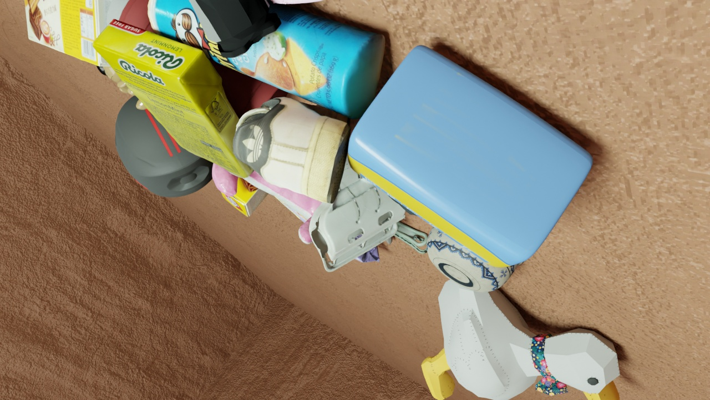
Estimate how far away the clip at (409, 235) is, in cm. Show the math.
Edge pixels: (394, 234), (426, 250)
Actual size ≈ 5.3 cm
Size in the image = sqrt((426 - 394)^2 + (250 - 234)^2) = 36 px
Focal length ≈ 510 px
Depth = focal length * actual size / size in the image = 510 * 5.3 / 36 = 75.1 cm
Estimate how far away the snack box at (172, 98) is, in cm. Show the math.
Edge pixels: (112, 20), (250, 173)
Actual size ≈ 22.1 cm
Size in the image = sqrt((250 - 112)^2 + (173 - 20)^2) = 206 px
Depth = focal length * actual size / size in the image = 510 * 22.1 / 206 = 54.7 cm
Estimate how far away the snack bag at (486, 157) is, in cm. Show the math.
Edge pixels: (376, 95), (560, 217)
Actual size ≈ 19.4 cm
Size in the image = sqrt((560 - 376)^2 + (217 - 95)^2) = 221 px
Depth = focal length * actual size / size in the image = 510 * 19.4 / 221 = 44.8 cm
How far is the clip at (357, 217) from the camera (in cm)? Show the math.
Edge pixels: (386, 194), (324, 269)
Actual size ≈ 12.2 cm
Size in the image = sqrt((386 - 324)^2 + (269 - 194)^2) = 97 px
Depth = focal length * actual size / size in the image = 510 * 12.2 / 97 = 64.1 cm
